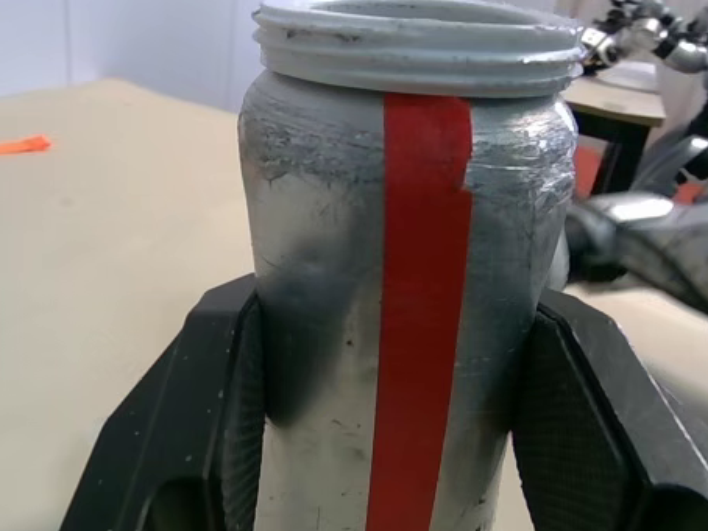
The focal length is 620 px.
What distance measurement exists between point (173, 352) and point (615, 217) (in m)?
0.360

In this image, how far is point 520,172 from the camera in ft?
0.223

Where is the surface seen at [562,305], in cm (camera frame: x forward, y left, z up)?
(8.3, -2.8, -0.5)

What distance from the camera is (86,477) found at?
2.42 inches

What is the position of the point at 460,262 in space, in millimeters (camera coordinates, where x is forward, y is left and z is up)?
(69, -12, 0)

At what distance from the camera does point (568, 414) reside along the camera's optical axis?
72 mm

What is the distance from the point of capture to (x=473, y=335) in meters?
0.074

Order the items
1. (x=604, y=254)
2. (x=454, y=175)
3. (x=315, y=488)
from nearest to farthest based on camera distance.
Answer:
(x=454, y=175) < (x=315, y=488) < (x=604, y=254)

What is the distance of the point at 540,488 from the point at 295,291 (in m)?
0.041

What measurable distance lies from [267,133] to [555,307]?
0.044 meters

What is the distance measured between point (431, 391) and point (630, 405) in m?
0.023

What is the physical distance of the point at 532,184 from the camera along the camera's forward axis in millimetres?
69

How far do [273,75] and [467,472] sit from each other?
0.193 ft

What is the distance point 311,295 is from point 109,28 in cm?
89.9

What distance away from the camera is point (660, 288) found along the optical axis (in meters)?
0.378

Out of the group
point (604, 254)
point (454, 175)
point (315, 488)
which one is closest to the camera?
point (454, 175)

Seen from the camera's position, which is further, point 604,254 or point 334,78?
point 604,254

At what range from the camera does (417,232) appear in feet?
0.222

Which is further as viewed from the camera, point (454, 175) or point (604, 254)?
point (604, 254)

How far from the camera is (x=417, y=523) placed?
87 mm

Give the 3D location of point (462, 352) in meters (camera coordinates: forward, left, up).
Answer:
(0.075, -0.013, -0.011)

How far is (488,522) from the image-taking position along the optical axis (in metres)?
0.097
